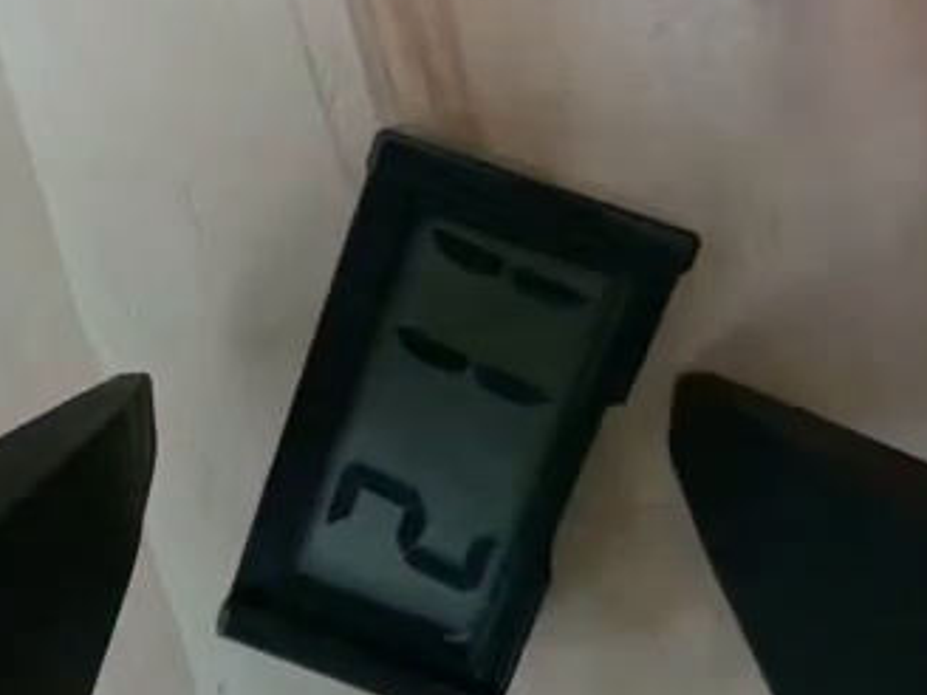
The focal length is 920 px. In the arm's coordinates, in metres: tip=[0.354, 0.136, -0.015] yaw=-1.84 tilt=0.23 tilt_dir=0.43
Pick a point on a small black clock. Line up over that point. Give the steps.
Small black clock: at (504, 283)
Where the gripper would land: (423, 406)
Error right in the picture ≈ 0.008 m
Error up in the picture ≈ 0.019 m
Picture right, in the arm's axes = (cos(yaw), sin(yaw)) = (cos(-1.84), sin(-1.84)) = (-0.266, -0.964)
Picture up, in the arm's axes = (-sin(yaw), cos(yaw)) = (0.964, -0.266)
Move = error right × picture right + error up × picture up = 0.008 × (-0.266, -0.964) + 0.019 × (0.964, -0.266) = (0.016, -0.013) m
Goal = tip + move = (0.354, 0.136) + (0.016, -0.013) = (0.370, 0.123) m
Distance to move = √(0.016² + (-0.013)²) = 0.021 m
Lined up to begin with (within 0.02 m)? 0.021 ≥ 0.02, so no
